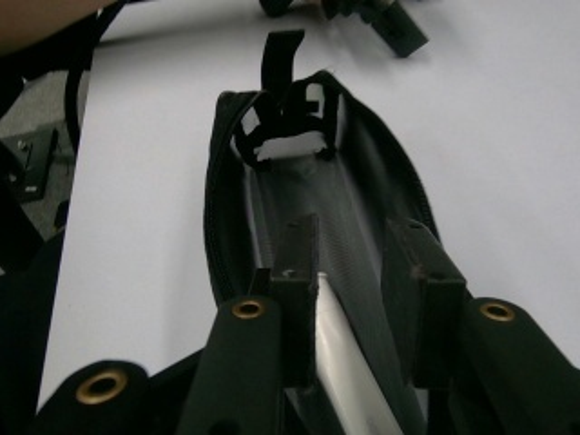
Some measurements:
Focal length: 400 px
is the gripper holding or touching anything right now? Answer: it seems to be touching a slim white object with its left jaw, but the jaws aren't closed around it.
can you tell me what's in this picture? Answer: a dark two-jawed gripper with a slim white object by its left jaw is reaching over an open black zip pouch on a white table.
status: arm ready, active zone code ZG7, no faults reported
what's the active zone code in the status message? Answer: it's ZG7
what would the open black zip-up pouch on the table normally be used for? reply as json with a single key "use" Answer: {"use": "storing and carrying small items such as pens and pencils"}
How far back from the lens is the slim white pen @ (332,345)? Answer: Approx. 16.4 centimeters
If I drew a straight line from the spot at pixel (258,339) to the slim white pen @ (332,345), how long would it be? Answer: Approx. 10.9 centimeters
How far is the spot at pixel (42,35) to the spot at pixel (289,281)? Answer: Approx. 34.6 centimeters
